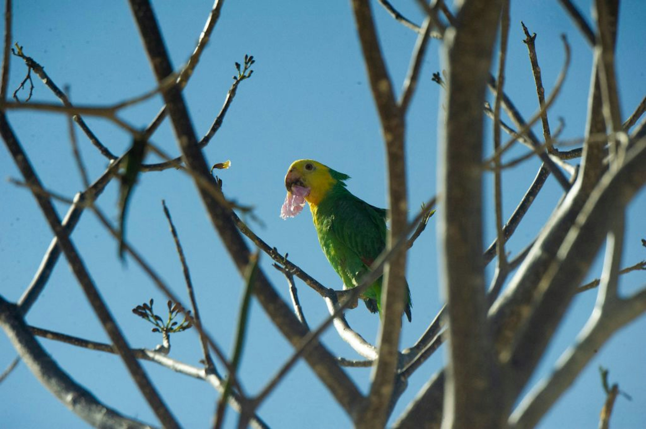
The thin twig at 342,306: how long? 0.41 metres
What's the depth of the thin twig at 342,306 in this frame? 1.54 metres
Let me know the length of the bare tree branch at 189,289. 0.34 metres
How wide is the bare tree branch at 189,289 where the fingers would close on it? 0.01 metres
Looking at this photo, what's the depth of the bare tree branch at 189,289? 1.89 metres
